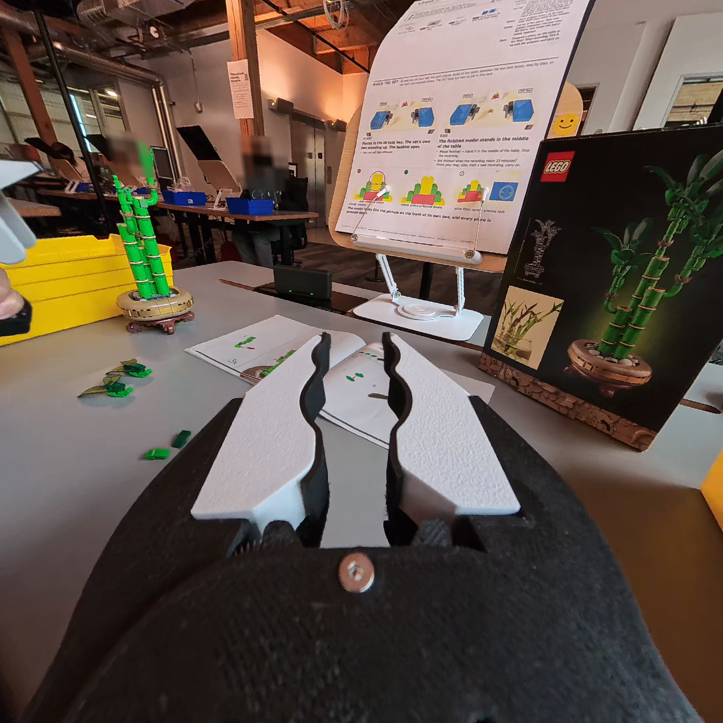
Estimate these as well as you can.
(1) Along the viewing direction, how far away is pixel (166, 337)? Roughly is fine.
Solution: 46 centimeters
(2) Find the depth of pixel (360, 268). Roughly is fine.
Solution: 399 centimeters
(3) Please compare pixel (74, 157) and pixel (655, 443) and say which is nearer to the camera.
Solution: pixel (655, 443)
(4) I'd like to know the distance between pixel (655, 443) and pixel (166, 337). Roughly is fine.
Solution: 63 centimeters
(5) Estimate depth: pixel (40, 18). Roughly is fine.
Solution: 208 centimeters
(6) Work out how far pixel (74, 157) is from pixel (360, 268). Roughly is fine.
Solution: 355 centimeters
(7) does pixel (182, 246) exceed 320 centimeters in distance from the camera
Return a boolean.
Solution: true
